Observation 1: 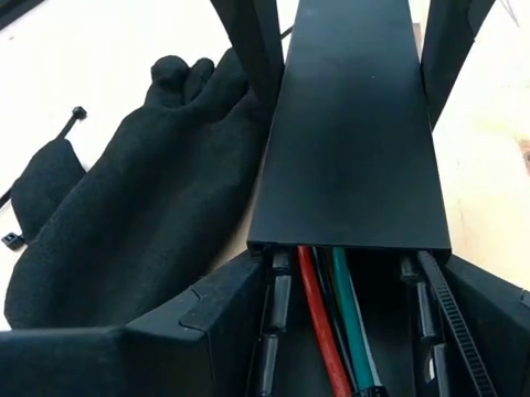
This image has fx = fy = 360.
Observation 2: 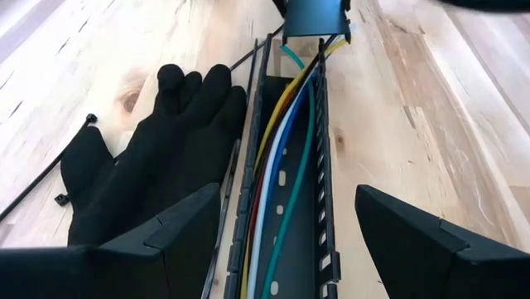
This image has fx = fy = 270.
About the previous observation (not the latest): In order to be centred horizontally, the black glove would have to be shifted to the right.
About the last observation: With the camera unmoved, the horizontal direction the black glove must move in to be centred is right.
